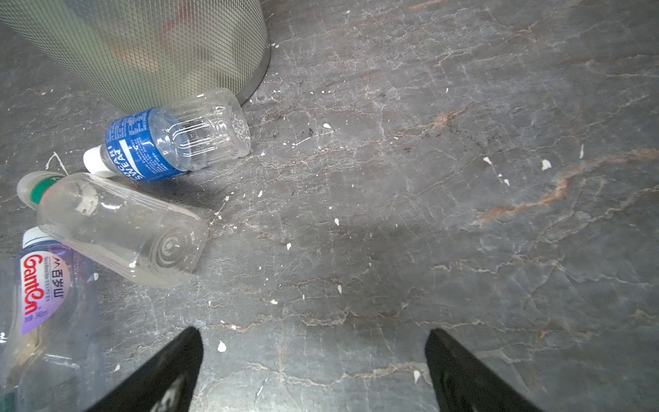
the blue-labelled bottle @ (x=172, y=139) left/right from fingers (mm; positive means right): -128
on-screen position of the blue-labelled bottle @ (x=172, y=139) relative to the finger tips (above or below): above
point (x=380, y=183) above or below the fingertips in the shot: above
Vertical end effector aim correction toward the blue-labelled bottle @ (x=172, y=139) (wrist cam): up
